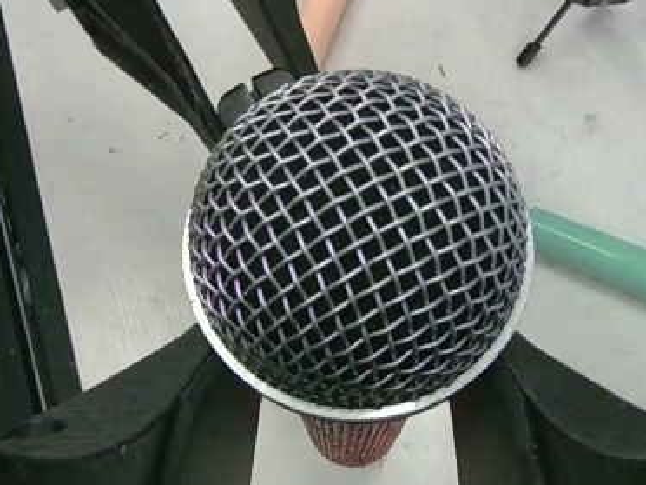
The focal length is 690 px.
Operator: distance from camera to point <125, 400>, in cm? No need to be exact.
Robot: That's 9 centimeters.
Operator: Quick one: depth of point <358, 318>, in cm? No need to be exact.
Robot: Estimated at 9 centimeters.
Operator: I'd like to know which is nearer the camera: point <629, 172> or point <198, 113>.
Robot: Point <198, 113> is in front.
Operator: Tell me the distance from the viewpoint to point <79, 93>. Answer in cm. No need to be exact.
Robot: The depth is 60 centimeters.
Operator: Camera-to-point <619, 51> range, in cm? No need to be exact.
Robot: Its depth is about 56 centimeters.
